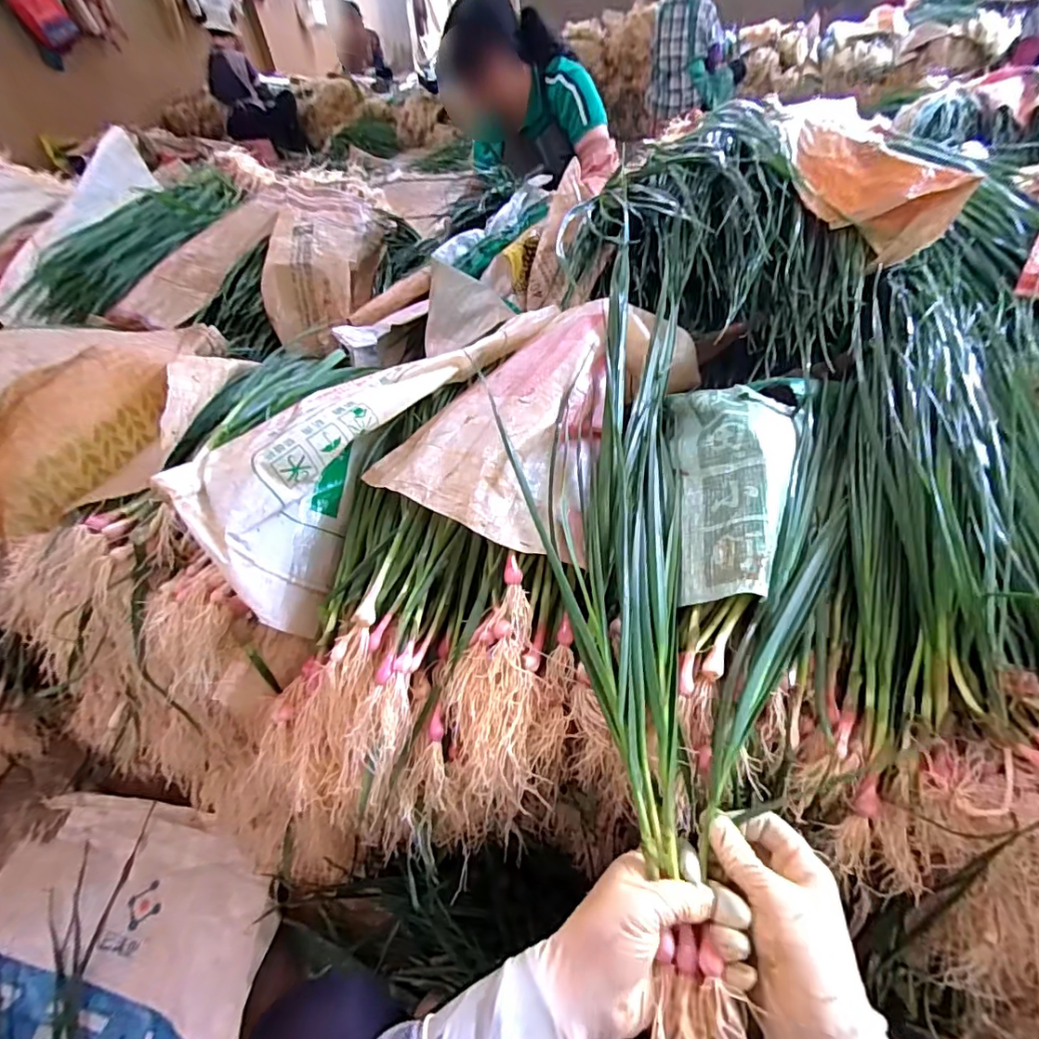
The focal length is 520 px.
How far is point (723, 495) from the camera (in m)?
0.462
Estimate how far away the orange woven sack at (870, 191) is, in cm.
64.4
